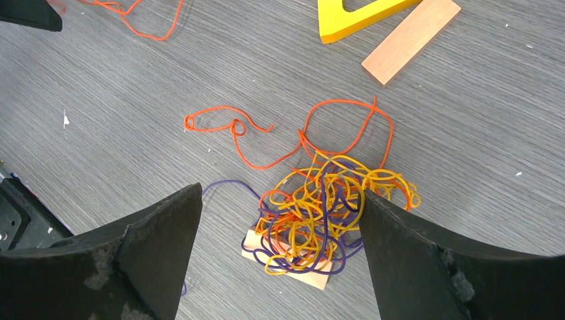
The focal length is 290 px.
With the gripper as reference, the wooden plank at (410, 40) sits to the right.
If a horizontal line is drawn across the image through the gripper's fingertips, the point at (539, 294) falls below it.
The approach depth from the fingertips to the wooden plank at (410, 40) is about 0.13 metres.
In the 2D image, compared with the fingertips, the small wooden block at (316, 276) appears lower.
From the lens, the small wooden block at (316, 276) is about 0.23 metres away.
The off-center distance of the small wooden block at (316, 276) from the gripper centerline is 0.03 metres right.
